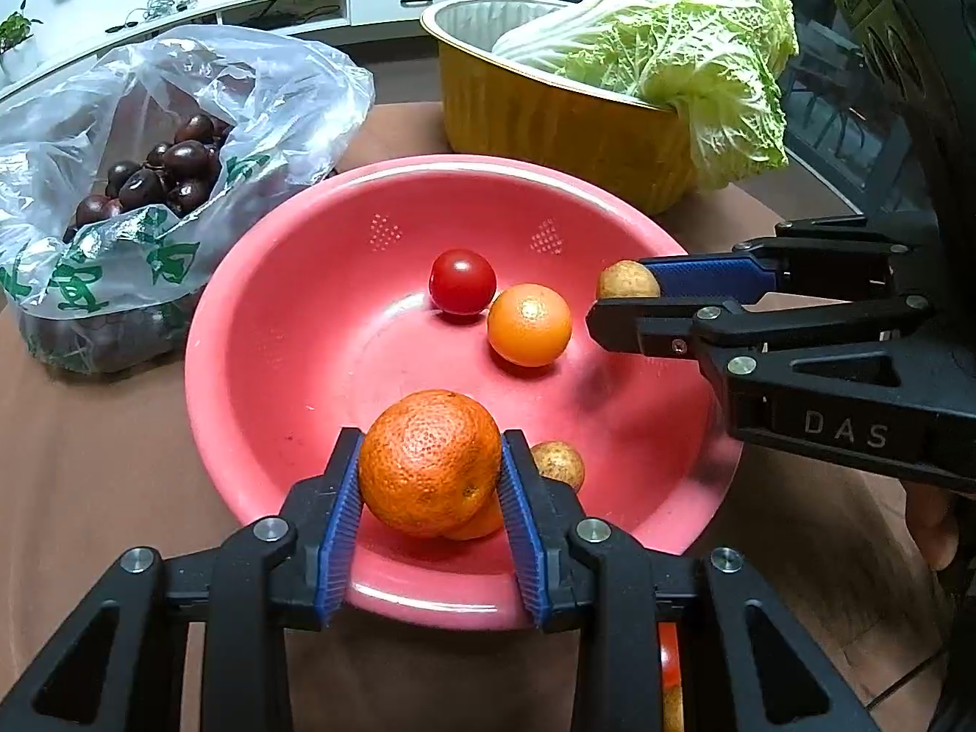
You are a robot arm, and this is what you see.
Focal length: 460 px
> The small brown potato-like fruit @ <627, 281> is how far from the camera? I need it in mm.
147 millimetres.
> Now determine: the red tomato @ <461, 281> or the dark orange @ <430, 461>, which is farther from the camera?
The red tomato.
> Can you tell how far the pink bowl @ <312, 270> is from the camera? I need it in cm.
18.9 centimetres.
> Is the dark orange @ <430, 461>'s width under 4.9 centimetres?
Yes.
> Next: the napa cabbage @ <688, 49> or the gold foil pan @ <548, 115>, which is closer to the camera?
The napa cabbage.
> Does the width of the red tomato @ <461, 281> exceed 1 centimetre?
Yes.
